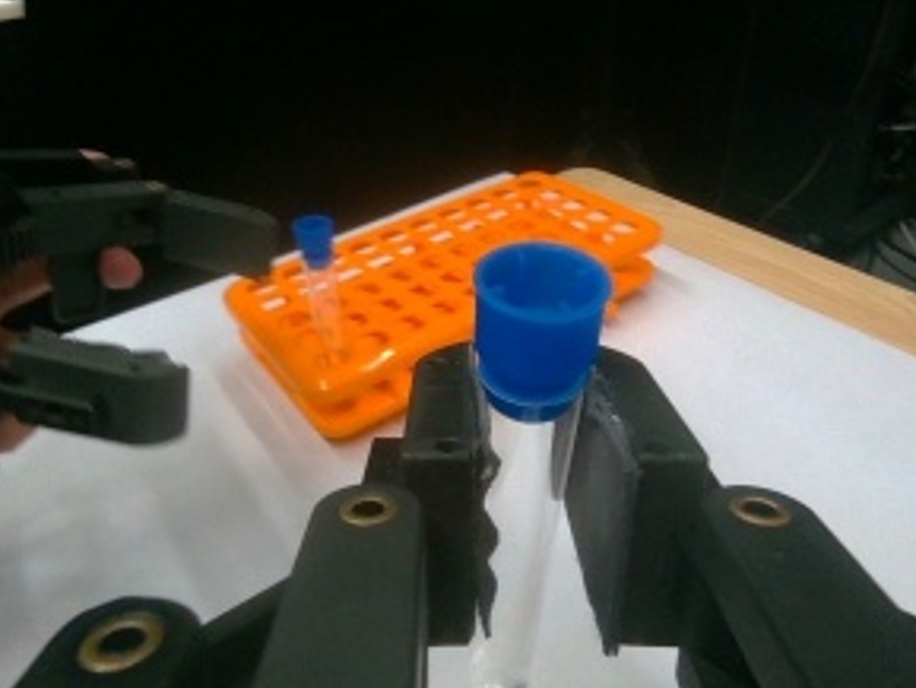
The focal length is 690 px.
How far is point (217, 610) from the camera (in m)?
0.284
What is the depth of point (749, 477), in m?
0.321
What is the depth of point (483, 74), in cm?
140.4
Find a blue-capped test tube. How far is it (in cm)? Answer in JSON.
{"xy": [315, 226], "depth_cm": 29.7}
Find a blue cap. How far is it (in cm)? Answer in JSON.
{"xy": [543, 283], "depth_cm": 7.1}
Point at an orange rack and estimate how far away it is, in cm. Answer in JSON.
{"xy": [407, 261], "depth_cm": 40.6}
